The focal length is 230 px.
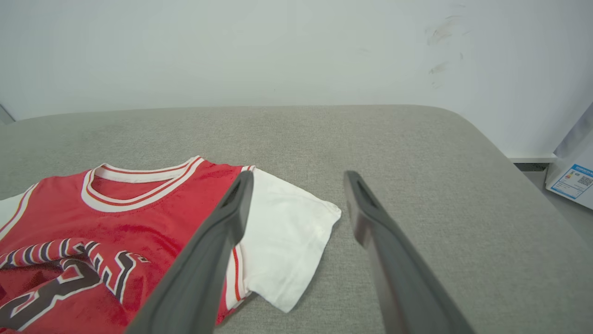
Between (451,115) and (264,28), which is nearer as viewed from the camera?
(451,115)

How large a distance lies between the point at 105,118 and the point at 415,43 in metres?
0.738

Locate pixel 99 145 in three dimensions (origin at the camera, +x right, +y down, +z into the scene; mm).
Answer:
(-332, -30, 373)

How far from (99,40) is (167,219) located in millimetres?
632

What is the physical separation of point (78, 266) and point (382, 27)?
670 mm

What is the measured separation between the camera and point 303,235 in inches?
8.70

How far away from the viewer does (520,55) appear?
548 millimetres

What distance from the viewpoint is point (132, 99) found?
677 mm

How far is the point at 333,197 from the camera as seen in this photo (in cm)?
27.2

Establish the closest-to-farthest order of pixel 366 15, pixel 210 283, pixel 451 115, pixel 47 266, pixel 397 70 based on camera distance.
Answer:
pixel 210 283
pixel 47 266
pixel 451 115
pixel 366 15
pixel 397 70

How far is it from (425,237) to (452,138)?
0.223 metres

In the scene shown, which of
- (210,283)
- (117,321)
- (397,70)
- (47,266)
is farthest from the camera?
(397,70)

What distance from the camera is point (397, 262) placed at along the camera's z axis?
0.066 metres

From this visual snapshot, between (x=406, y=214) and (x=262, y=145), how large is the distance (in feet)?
0.721

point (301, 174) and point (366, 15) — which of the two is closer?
point (301, 174)

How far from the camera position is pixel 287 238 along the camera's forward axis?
21.8 cm

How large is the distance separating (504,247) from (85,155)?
0.584 m

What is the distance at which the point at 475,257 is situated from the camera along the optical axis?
0.219 m

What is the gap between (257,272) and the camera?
0.643ft

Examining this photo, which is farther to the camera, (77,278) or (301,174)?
(301,174)

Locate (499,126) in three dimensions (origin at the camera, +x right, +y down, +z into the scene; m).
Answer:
(0.633, -0.114, 0.680)

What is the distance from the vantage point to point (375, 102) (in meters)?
0.651

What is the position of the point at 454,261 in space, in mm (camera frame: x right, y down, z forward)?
(156, 96, 216)
